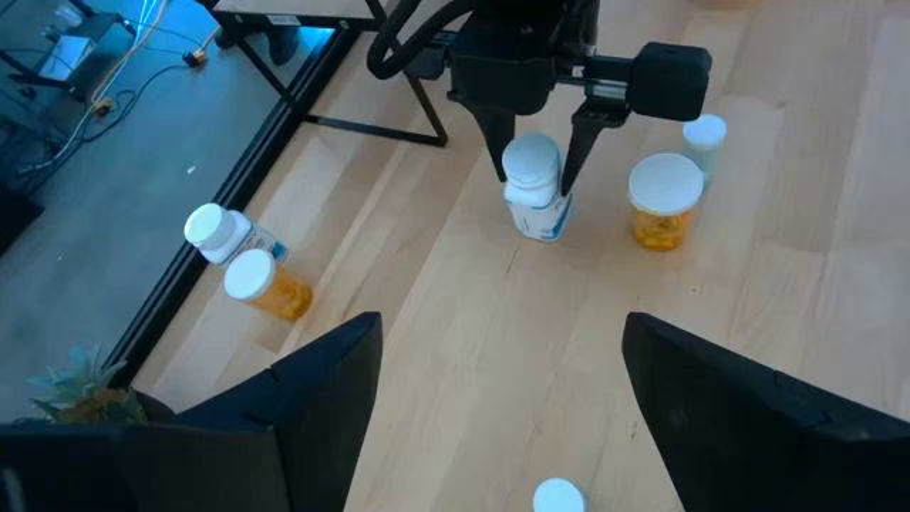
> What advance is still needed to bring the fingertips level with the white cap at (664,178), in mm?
205 mm.
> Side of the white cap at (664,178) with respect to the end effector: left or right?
Hmm, right.
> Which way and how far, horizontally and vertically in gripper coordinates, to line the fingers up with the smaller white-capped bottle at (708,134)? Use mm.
Move 158 mm to the right and 30 mm up.
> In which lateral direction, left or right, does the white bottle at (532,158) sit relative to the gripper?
My answer: right.
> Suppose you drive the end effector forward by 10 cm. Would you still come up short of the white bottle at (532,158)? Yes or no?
yes
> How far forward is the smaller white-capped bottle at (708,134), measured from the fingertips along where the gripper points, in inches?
8.8 in along the approach axis.
